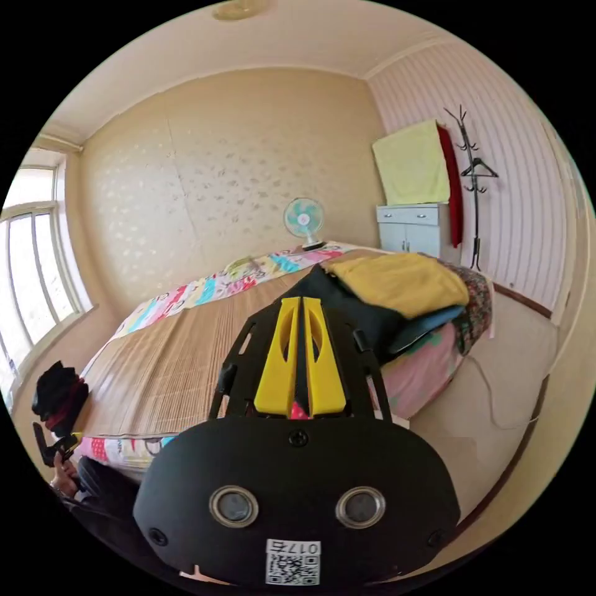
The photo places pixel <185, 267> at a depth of 1489 mm.
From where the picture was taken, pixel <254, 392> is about 63 mm away.
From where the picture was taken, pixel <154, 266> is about 1375 mm away.
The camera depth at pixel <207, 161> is 1183 mm.
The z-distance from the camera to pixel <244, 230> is 1541 mm.
